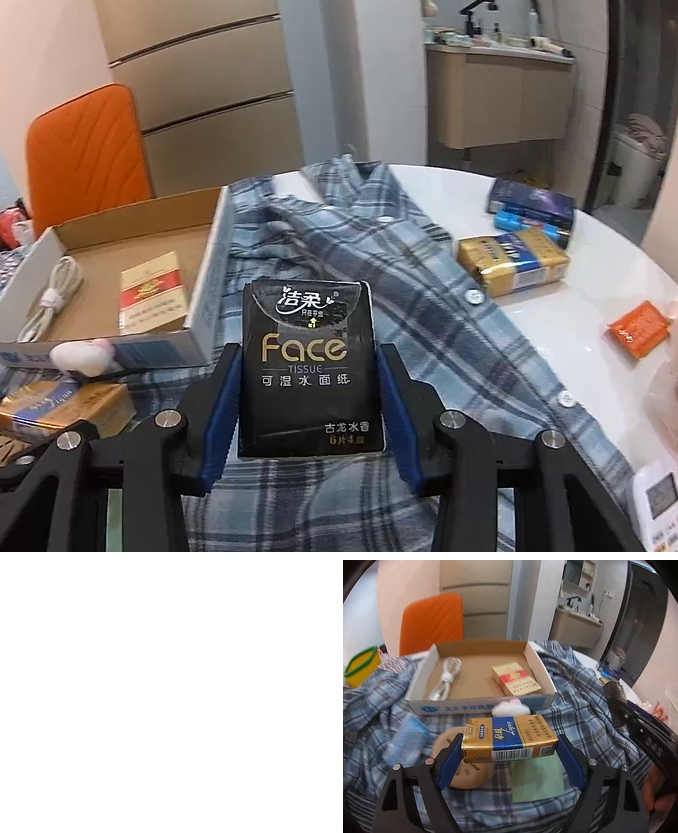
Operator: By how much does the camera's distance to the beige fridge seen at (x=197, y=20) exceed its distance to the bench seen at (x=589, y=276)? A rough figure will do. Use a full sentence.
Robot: The front-to-back separation from the bench seen at (x=589, y=276) back to the beige fridge seen at (x=197, y=20) is 46 centimetres.
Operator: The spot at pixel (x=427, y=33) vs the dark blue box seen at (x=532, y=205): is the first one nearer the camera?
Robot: No
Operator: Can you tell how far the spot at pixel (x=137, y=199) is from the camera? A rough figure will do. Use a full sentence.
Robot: Seen from the camera, the spot at pixel (x=137, y=199) lies at a depth of 54 centimetres.
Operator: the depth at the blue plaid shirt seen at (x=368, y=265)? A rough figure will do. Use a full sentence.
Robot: The blue plaid shirt seen at (x=368, y=265) lies at roughly 23 centimetres from the camera.
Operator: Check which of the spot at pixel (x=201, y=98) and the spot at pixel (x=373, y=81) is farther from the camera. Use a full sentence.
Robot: Between the spot at pixel (x=373, y=81) and the spot at pixel (x=201, y=98), the one that lies farther from the camera is the spot at pixel (x=373, y=81).
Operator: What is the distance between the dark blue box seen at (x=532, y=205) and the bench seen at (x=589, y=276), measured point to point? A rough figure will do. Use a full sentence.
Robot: As the crow flies, the dark blue box seen at (x=532, y=205) to the bench seen at (x=589, y=276) is 9 centimetres.
